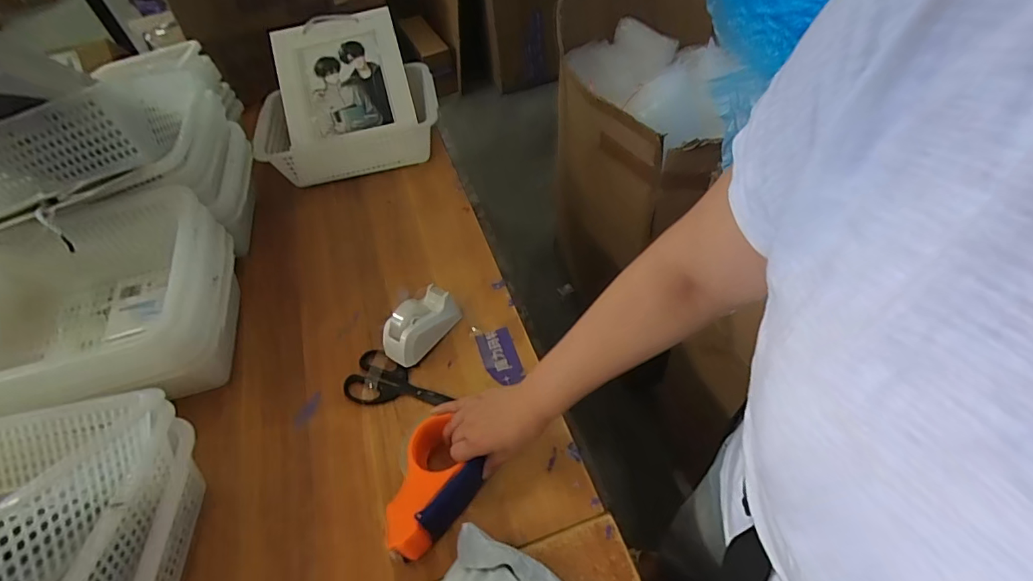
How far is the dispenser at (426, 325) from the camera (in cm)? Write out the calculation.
Endpoints: (449, 293), (386, 356)
Actual size: about 12.6 cm
Size in pixels = sqrt((449 - 386)^2 + (356 - 293)^2) = 89 px
Focal length: about 490 px
Distance from the camera = focal length * actual size / size in pixels = 490 * 12.6 / 89 = 69.4 cm
